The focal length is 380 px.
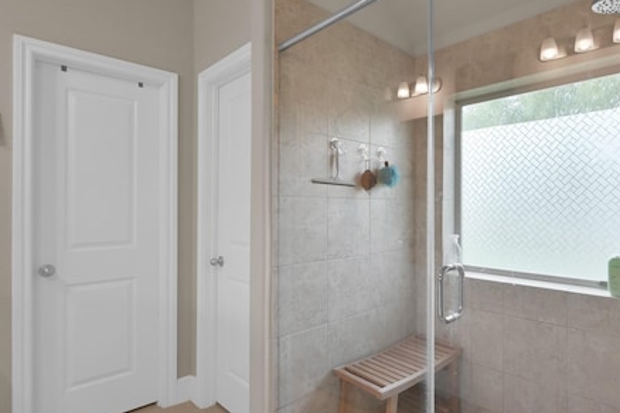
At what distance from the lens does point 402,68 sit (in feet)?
5.02

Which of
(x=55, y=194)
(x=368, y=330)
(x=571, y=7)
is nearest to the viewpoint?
(x=571, y=7)

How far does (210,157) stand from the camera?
8.07 ft

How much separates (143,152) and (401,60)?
1.67 metres

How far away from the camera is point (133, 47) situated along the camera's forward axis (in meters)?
2.37

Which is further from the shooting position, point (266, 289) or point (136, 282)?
point (136, 282)

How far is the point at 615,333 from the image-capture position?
1227 millimetres

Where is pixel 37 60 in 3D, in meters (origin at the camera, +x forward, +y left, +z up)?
(2.12, 1.37, 0.75)

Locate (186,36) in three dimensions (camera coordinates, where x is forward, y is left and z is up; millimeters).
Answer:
(2552, 778, 1101)

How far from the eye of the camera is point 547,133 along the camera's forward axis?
1351 mm

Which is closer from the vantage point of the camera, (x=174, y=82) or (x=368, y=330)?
(x=368, y=330)

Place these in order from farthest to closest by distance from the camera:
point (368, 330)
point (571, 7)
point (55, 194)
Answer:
point (55, 194)
point (368, 330)
point (571, 7)

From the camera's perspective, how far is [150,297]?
8.11 ft

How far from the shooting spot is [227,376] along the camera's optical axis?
2380 millimetres

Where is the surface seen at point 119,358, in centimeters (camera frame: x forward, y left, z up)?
(240, 110, -89)

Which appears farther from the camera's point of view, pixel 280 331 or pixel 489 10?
pixel 280 331

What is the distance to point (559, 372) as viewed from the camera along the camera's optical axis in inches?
52.3

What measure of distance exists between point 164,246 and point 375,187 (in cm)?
150

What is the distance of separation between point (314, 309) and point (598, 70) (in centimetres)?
148

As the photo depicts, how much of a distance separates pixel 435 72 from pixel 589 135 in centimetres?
61

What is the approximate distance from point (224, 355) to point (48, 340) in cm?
90

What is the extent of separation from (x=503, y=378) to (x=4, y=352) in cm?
228

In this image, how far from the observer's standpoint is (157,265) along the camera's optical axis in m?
2.49
